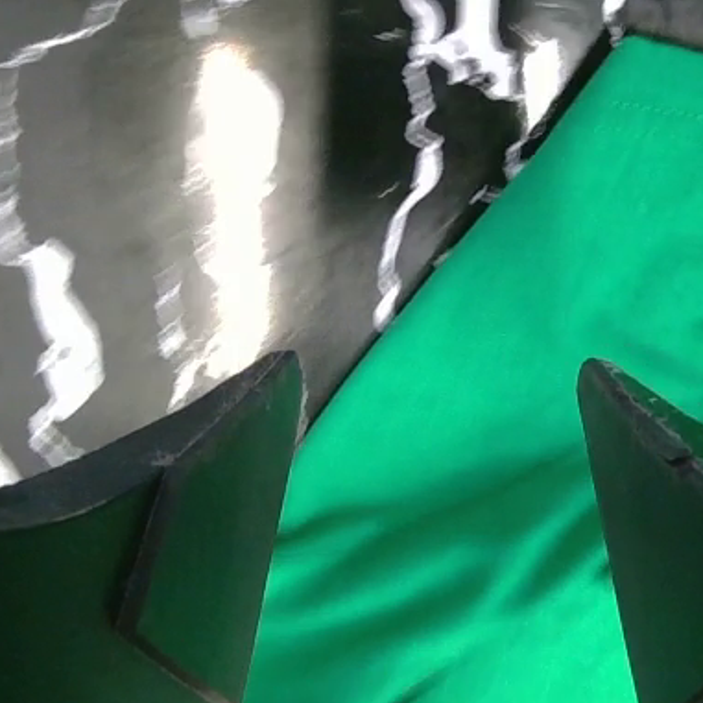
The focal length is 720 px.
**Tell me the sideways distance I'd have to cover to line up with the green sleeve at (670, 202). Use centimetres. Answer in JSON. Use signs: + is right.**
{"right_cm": 6.0}

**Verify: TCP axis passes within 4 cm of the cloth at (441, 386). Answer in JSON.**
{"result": false}

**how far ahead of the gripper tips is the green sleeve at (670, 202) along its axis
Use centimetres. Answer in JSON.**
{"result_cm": 5.6}

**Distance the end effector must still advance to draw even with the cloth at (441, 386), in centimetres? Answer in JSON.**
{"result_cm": 3.0}

